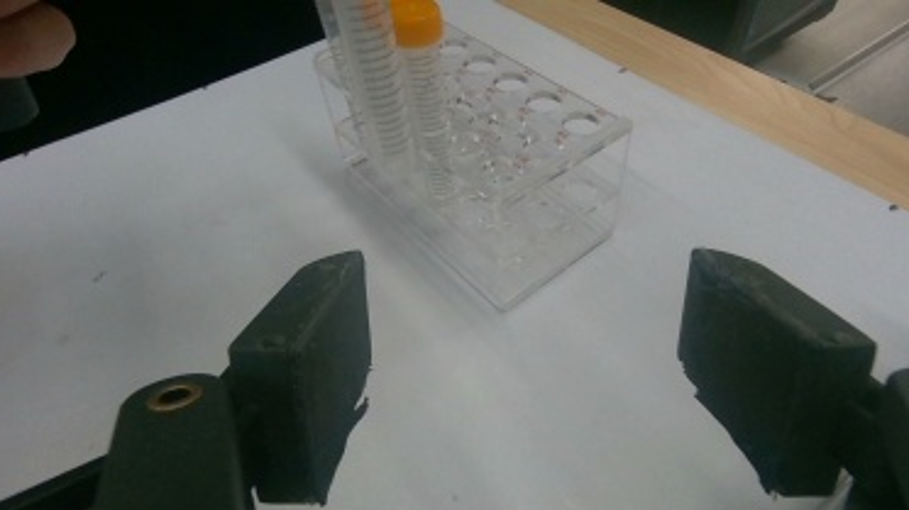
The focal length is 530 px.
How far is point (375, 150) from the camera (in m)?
0.292
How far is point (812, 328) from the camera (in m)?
0.071
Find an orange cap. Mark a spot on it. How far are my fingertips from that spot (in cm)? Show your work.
Where the fingertips would meet: pixel (530, 323), depth ≈ 11.2 cm
Orange cap: pixel (426, 30), depth ≈ 20.1 cm
Ahead = object depth - fingertip depth = 20.1 - 11.2 = 8.9 cm
Right of the fingertips ≈ -3.2 cm
Down from the fingertips ≈ -10.6 cm
Straight-line distance = √(ahead² + right² + down²) = √(8.9² + (-3.2)² + (-10.6)²) = 14.2 cm
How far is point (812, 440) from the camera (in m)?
0.072
